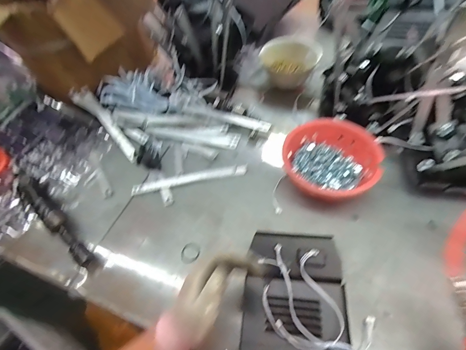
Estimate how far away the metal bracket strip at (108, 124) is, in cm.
66.6
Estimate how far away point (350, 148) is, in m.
0.498
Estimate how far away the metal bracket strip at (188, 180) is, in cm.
58.5
